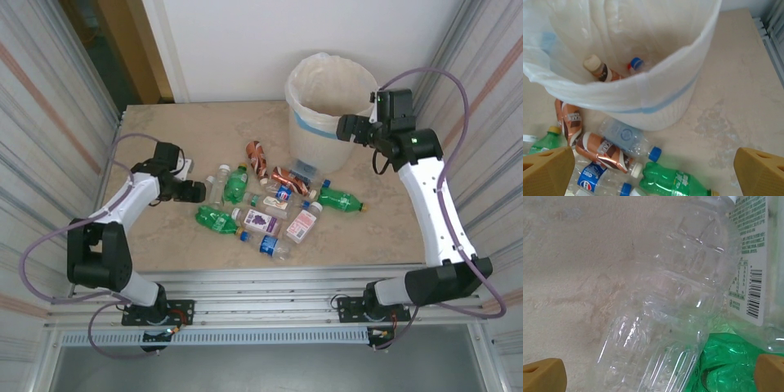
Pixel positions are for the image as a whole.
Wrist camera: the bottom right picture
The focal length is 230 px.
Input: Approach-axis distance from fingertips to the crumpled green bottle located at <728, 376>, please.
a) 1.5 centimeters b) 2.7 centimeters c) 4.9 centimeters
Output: b
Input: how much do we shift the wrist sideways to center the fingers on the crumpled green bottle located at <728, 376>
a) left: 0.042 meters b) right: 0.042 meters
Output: b
